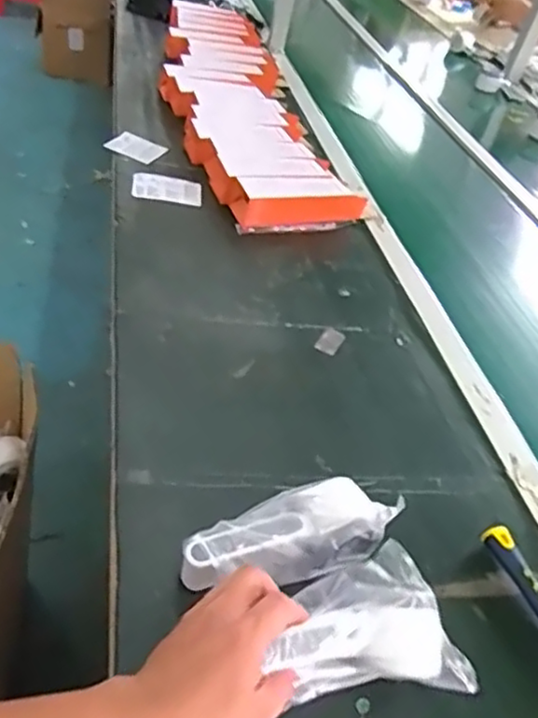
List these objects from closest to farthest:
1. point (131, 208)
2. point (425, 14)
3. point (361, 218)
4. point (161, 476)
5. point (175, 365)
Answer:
point (161, 476) → point (175, 365) → point (131, 208) → point (361, 218) → point (425, 14)

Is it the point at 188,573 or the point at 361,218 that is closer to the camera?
the point at 188,573

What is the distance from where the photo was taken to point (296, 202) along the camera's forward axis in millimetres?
974

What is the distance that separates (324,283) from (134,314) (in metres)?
0.28

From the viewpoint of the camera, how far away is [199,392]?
0.70m

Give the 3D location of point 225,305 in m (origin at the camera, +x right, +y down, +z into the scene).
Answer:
(-0.056, -0.069, 0.810)

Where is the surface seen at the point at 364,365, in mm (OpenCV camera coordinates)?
(113, 4, 799)

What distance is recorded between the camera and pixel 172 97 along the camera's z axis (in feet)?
3.96

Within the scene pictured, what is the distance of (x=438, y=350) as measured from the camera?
84.4cm

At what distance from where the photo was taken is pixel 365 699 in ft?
1.68

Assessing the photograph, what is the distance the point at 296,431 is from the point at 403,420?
0.13m

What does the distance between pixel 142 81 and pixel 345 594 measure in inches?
42.39

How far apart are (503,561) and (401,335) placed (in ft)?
1.04

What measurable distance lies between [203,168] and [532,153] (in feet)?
2.92

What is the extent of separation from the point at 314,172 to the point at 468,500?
1.911 feet

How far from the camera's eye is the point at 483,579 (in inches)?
24.02

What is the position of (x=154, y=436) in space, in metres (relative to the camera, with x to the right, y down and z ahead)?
(-0.114, 0.075, 0.645)

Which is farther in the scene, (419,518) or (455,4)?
(455,4)

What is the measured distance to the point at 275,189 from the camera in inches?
38.10

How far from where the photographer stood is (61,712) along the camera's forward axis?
1.315 ft

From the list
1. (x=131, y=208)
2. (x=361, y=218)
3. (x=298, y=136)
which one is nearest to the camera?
(x=131, y=208)

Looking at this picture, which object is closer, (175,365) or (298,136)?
(175,365)

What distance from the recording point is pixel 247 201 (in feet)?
3.08
